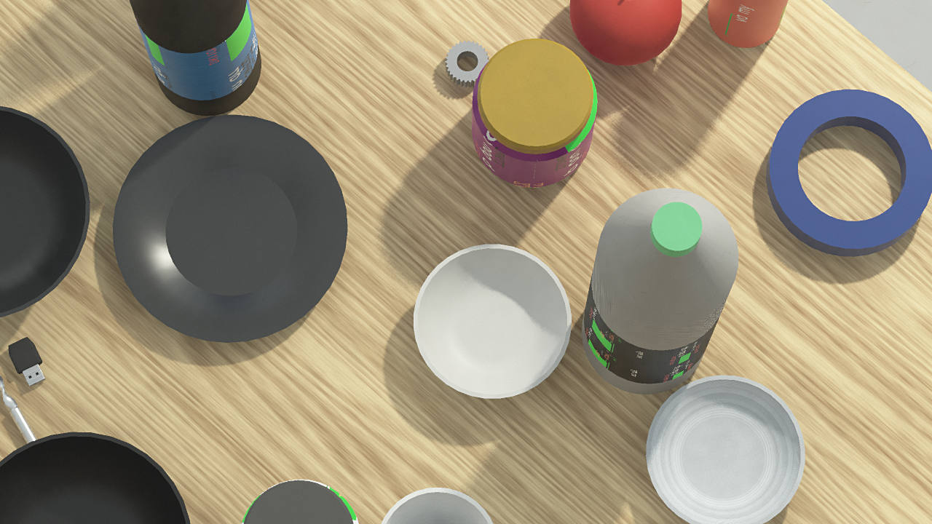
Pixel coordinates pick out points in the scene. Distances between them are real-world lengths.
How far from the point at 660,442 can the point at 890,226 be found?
221mm

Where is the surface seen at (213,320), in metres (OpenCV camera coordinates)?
(-0.175, 0.041, 2.027)

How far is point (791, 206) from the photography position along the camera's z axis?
6.676 ft

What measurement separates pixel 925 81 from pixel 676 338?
1006 millimetres

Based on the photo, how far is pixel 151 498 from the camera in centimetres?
199.0

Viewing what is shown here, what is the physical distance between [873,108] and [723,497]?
29.4 centimetres

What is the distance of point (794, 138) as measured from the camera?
2.05m

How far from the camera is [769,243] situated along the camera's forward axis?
2054 millimetres

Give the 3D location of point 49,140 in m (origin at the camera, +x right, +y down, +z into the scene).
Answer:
(-0.290, -0.084, 2.032)

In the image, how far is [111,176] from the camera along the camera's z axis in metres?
2.06

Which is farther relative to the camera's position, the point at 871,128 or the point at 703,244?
the point at 871,128

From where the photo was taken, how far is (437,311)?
2031 millimetres

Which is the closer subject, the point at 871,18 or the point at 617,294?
the point at 617,294

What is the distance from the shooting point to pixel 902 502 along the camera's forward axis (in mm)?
2012

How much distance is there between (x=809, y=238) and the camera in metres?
2.04

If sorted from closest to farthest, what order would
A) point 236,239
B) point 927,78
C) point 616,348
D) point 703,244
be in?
point 703,244
point 616,348
point 236,239
point 927,78

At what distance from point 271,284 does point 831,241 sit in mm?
392
